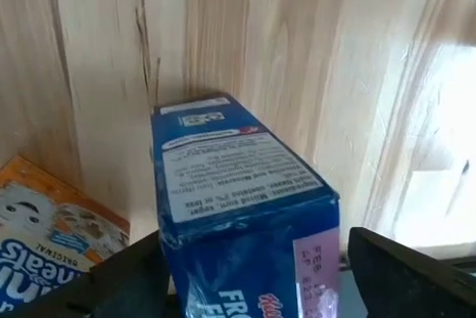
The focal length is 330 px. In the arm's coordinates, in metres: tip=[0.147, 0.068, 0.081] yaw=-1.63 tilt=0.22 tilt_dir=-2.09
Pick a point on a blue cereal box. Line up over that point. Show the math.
Blue cereal box: at (248, 205)
Where the gripper would land: (265, 240)
Gap right in the picture ≈ -0.012 m
Gap up in the picture ≈ 0.026 m
Picture right, in the arm's axes = (cos(yaw), sin(yaw)) = (cos(-1.63), sin(-1.63)) = (-0.059, -0.998)
Picture up, in the arm's axes = (-sin(yaw), cos(yaw)) = (0.998, -0.059)
Move = gap right · picture right + gap up · picture up = -0.012 · (-0.059, -0.998) + 0.026 · (0.998, -0.059) = (0.027, 0.010) m
Goal = tip + move = (0.147, 0.068) + (0.027, 0.010) = (0.174, 0.078) m
Distance to move = √(0.027² + 0.010²) = 0.029 m
Lined up to begin with (within 0.02 m)? 0.029 ≥ 0.02, so no
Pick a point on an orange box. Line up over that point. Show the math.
Orange box: at (28, 236)
Where the gripper would land: (265, 240)
Gap right in the picture ≈ -0.088 m
Gap up in the picture ≈ -0.013 m
Picture right, in the arm's axes = (cos(yaw), sin(yaw)) = (cos(-1.63), sin(-1.63)) = (-0.059, -0.998)
Picture up, in the arm's axes = (-sin(yaw), cos(yaw)) = (0.998, -0.059)
Move = gap right · picture right + gap up · picture up = -0.088 · (-0.059, -0.998) + (-0.013) · (0.998, -0.059) = (-0.008, 0.089) m
Goal = tip + move = (0.147, 0.068) + (-0.008, 0.089) = (0.139, 0.157) m
Distance to move = √((-0.008)² + 0.089²) = 0.089 m
Lined up to begin with (within 0.02 m)? 0.089 ≥ 0.02, so no
